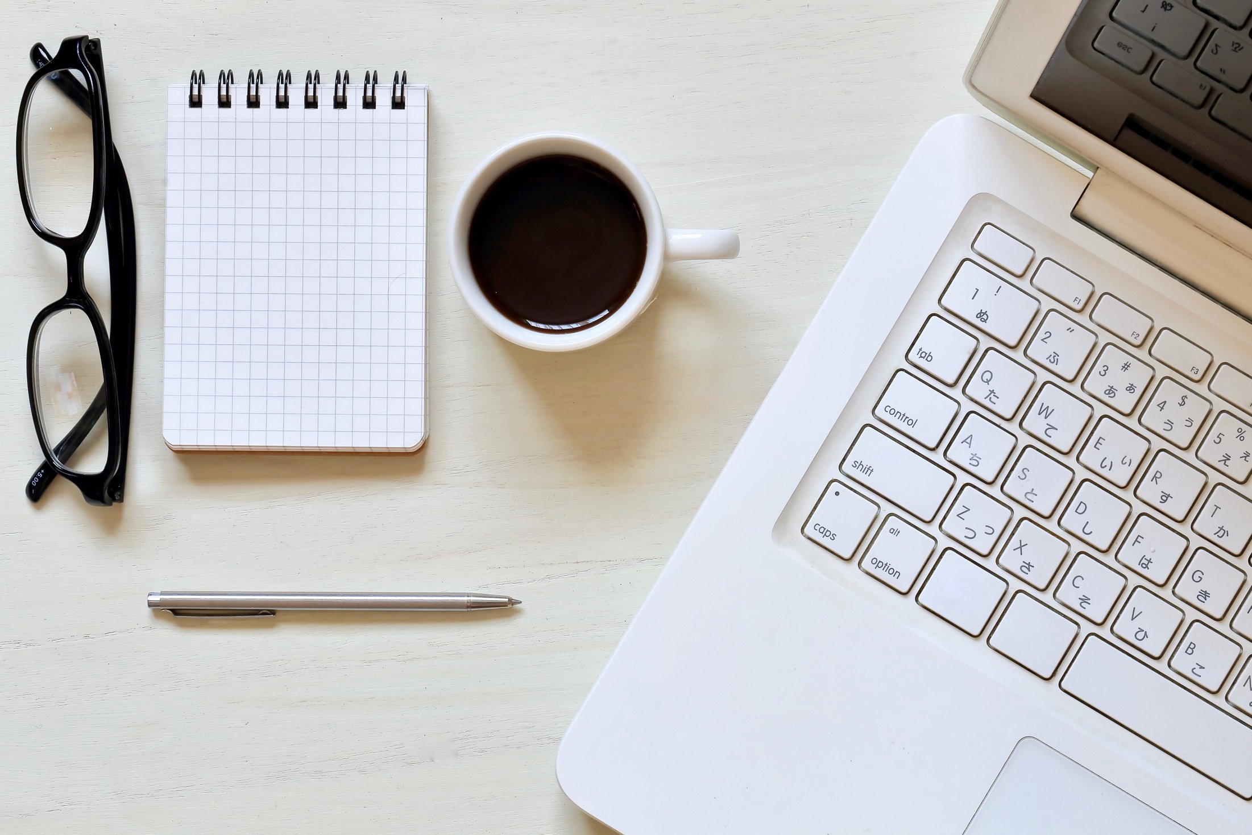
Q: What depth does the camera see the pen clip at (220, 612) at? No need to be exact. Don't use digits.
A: Thirty-four centimetres.
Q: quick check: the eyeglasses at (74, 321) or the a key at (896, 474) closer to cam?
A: The a key.
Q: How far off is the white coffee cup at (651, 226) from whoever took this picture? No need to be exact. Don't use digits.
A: Thirty-one centimetres.
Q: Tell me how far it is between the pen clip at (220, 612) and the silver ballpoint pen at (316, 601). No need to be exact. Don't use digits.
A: Three centimetres.
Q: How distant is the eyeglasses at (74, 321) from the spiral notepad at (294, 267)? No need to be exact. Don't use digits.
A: Seven centimetres.
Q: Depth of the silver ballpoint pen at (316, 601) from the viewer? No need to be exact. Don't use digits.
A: Thirty-three centimetres.
